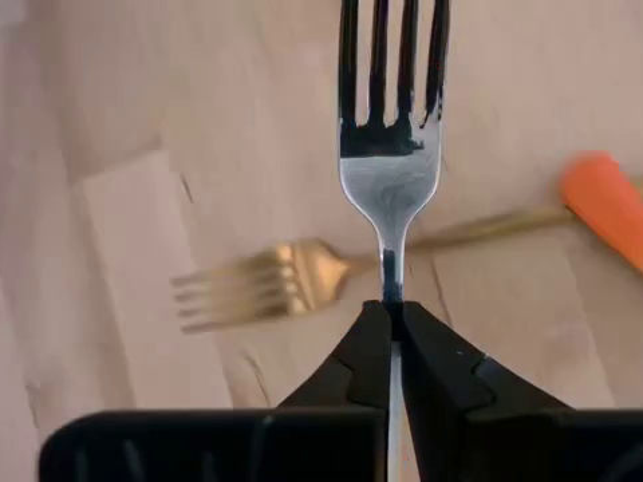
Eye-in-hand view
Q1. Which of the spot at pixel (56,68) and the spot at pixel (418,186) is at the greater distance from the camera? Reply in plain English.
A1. Comparing how far the spot at pixel (56,68) and the spot at pixel (418,186) are from the camera, the farther is the spot at pixel (56,68).

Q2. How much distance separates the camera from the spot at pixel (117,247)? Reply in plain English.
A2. The distance from the camera to the spot at pixel (117,247) is 190 millimeters.

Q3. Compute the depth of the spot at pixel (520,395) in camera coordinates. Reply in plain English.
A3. The distance from the camera to the spot at pixel (520,395) comes out to 59 millimeters.

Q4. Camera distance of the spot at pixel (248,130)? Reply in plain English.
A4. The distance from the camera to the spot at pixel (248,130) is 178 millimeters.

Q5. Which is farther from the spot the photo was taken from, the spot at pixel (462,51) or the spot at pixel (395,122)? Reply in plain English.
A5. Of the spot at pixel (462,51) and the spot at pixel (395,122), the camera is farther from the spot at pixel (462,51).

